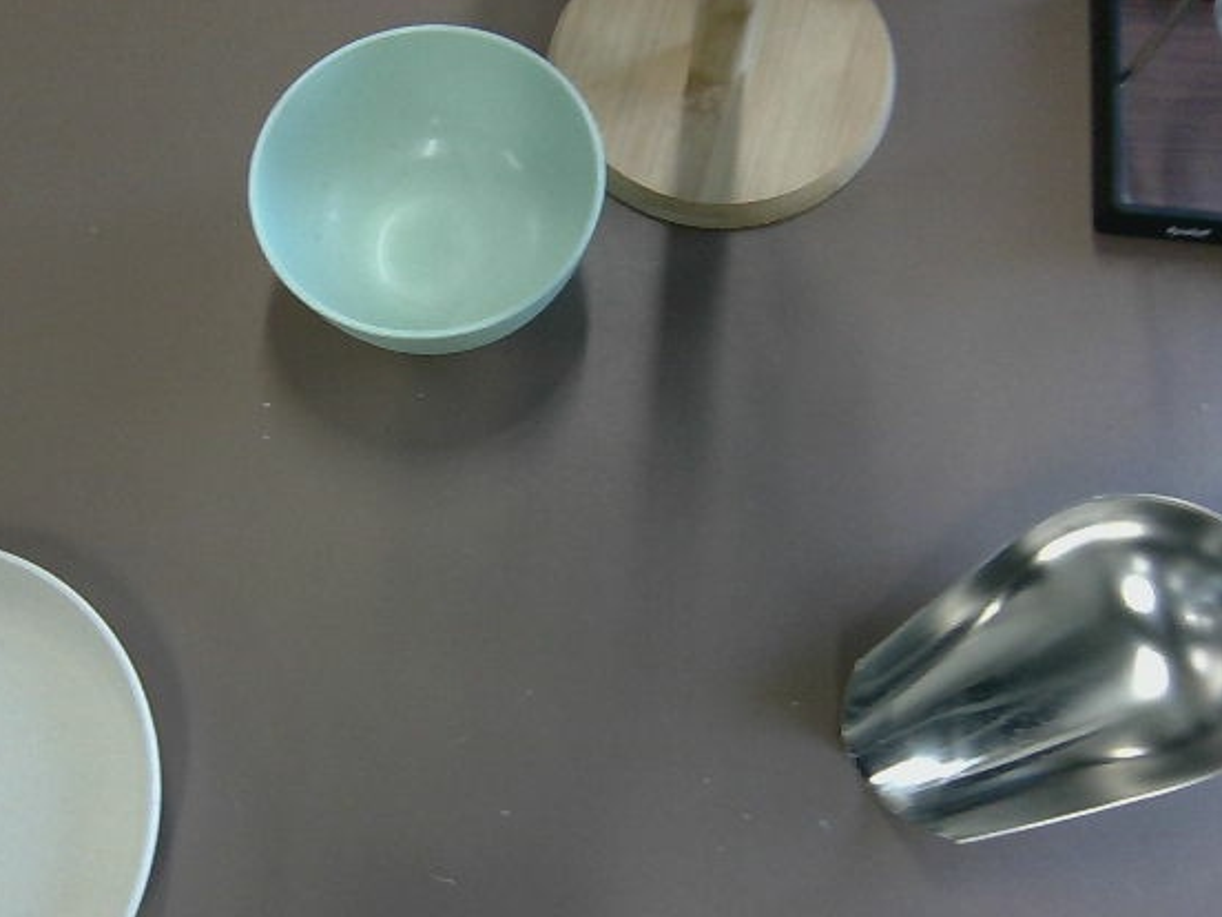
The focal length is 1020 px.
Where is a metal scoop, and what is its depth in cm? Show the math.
Position in the image: (1052, 692)
Endpoints: (1011, 545), (1084, 814)
Size in the image = √((1084 − 1011)² + (814 − 545)²) = 279 px
True size ≈ 9.4 cm
Distance from the camera = focal length × true size ÷ size in the image = 1020 × 9.4 ÷ 279 = 34.4 cm
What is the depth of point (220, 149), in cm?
45.9
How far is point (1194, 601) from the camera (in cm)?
35.3
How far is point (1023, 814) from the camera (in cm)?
35.0
